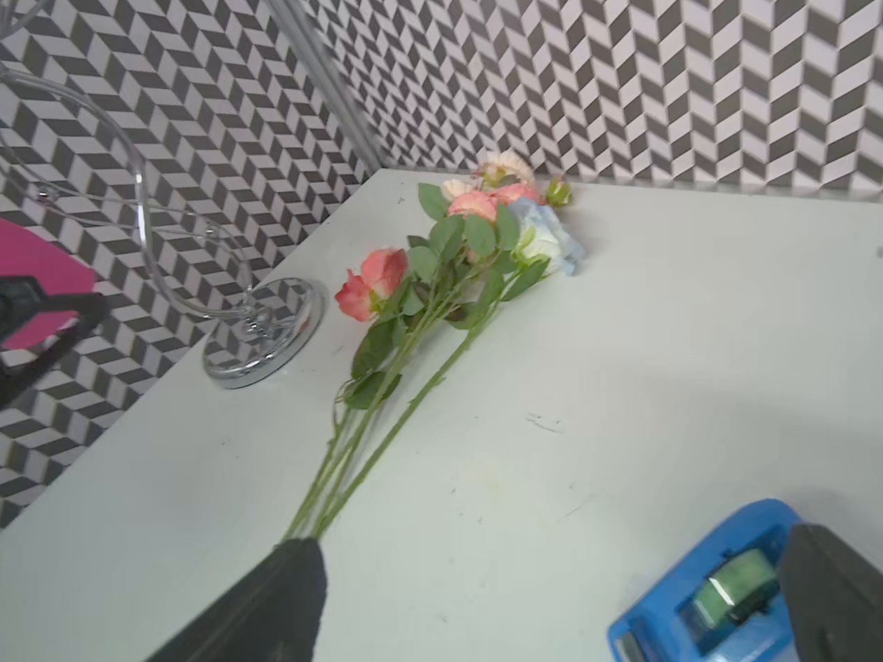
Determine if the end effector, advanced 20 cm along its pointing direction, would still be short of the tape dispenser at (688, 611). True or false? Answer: false
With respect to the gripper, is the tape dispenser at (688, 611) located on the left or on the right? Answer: Right, no doubt.
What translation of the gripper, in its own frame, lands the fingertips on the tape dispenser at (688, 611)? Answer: Go 8.7 cm right, 14.8 cm down and 7.7 cm forward.
